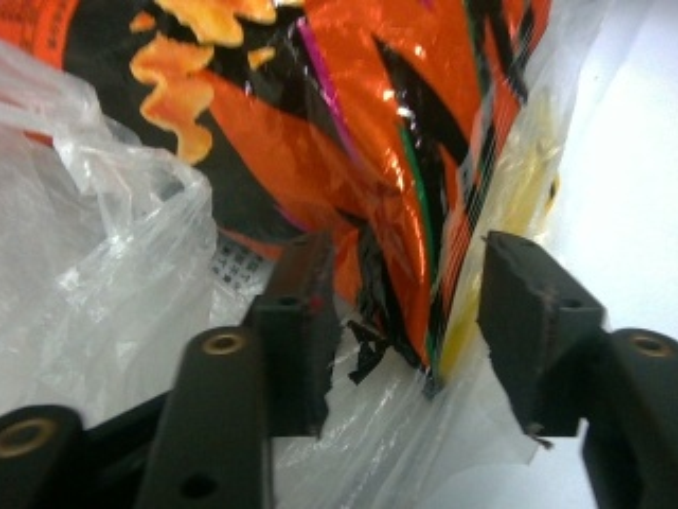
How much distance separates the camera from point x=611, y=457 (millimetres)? 65
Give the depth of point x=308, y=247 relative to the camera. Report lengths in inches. 3.9
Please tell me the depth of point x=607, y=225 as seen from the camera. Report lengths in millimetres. 157
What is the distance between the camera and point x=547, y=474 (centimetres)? 12.8
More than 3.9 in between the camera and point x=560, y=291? No
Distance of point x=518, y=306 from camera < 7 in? Yes
